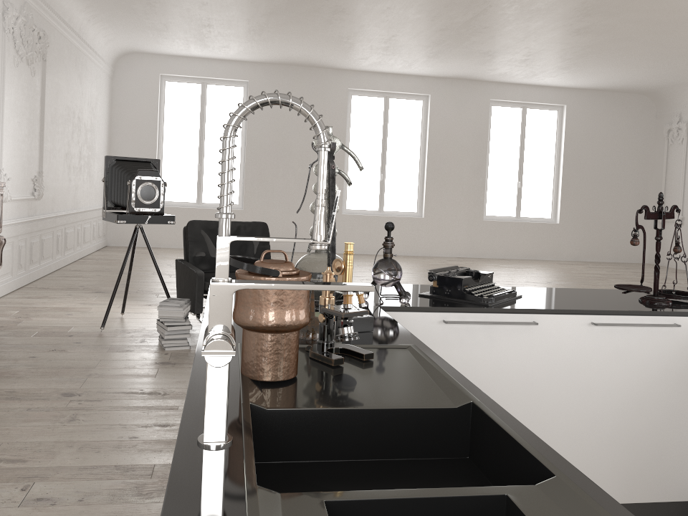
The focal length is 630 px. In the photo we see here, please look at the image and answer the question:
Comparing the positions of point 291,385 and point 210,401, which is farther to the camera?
point 291,385

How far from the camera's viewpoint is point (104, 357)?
15.4 feet

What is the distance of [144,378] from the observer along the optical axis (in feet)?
13.9

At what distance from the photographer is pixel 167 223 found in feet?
18.4

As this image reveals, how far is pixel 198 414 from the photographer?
46.3 inches

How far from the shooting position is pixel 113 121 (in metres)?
12.2

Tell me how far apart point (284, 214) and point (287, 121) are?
6.28ft

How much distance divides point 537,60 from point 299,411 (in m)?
11.2

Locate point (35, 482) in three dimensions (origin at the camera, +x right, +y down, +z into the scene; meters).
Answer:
(-1.32, 0.96, 2.76)

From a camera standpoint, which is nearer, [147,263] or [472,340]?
[472,340]

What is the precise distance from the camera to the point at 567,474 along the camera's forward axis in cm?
101

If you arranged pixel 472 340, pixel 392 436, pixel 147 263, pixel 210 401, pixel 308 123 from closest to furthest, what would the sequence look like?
1. pixel 210 401
2. pixel 392 436
3. pixel 472 340
4. pixel 147 263
5. pixel 308 123

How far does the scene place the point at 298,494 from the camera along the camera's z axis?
36.1 inches

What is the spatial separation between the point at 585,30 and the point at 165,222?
6859 mm

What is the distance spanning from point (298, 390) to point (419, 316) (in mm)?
1112

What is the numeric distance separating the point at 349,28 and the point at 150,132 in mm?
4950

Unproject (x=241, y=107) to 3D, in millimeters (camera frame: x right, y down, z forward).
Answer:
(-164, -242, 1000)

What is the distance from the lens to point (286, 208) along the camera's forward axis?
42.7 ft

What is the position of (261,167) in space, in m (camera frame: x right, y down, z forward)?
(-1.68, -1.85, 12.84)

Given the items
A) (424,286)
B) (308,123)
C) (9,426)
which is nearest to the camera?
(424,286)

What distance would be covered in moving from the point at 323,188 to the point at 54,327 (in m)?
5.20

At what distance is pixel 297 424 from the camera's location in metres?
1.26

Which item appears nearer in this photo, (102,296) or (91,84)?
(102,296)
